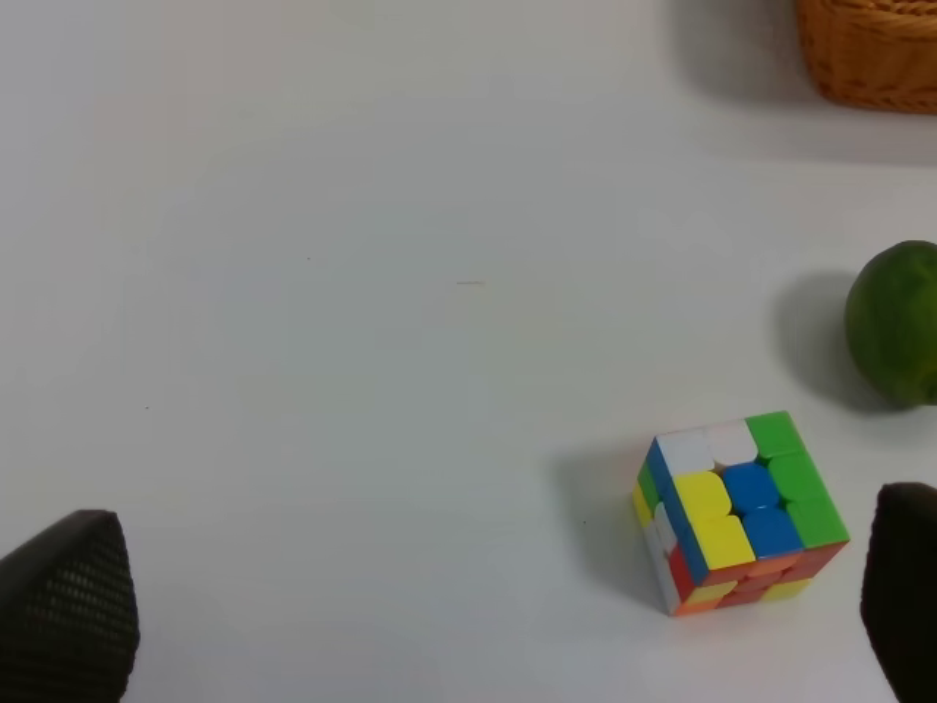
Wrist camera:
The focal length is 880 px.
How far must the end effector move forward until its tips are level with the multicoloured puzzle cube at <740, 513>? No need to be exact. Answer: 5 in
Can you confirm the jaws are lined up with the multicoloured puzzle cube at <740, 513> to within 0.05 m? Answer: Nope
